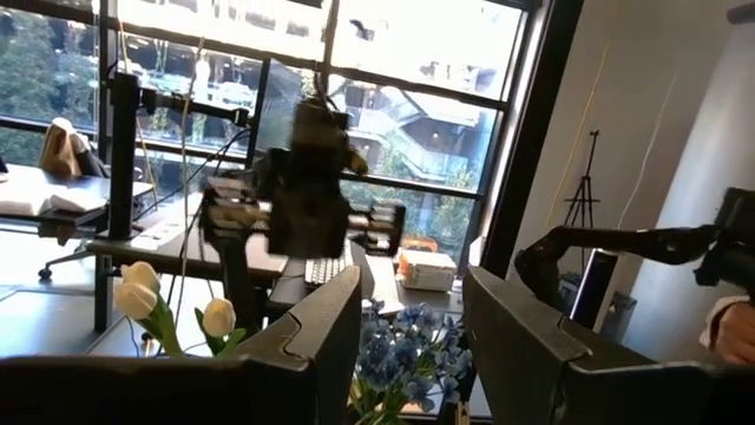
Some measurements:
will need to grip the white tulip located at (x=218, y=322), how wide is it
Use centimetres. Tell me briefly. The width across the white tulip located at (x=218, y=322) works out to 3.2 cm.
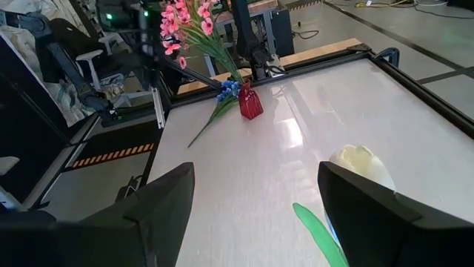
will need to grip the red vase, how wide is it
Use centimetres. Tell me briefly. The width across the red vase works out to 5.8 cm.
